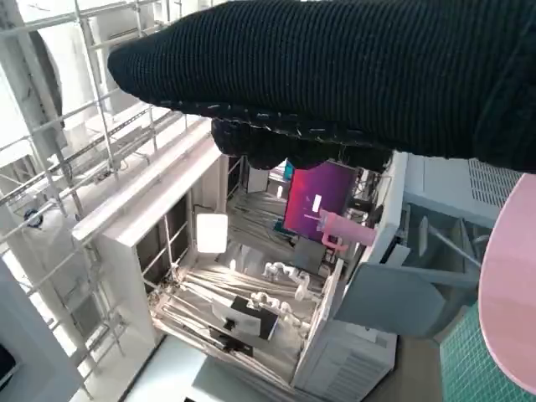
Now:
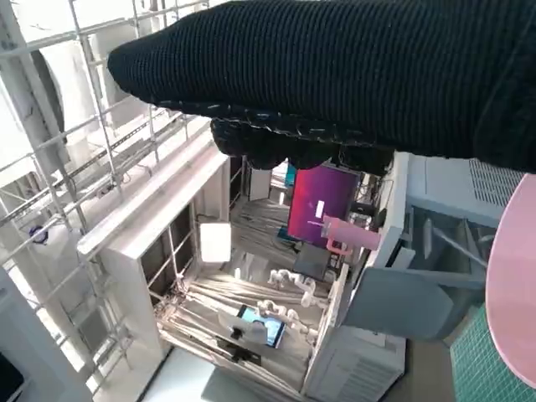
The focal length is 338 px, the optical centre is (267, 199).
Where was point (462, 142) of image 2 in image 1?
on the gripper
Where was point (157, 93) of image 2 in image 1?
on the gripper
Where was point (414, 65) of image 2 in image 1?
on the gripper
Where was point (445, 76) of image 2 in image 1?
on the gripper
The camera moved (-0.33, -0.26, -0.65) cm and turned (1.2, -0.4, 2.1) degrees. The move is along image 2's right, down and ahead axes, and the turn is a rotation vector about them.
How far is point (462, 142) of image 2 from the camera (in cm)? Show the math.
Same point in image 1: it moves with the camera, so can't triangulate
Depth by eye ≈ 5.9 cm
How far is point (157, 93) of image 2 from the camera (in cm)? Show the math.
Same point in image 1: it moves with the camera, so can't triangulate
Depth by eye ≈ 8.0 cm
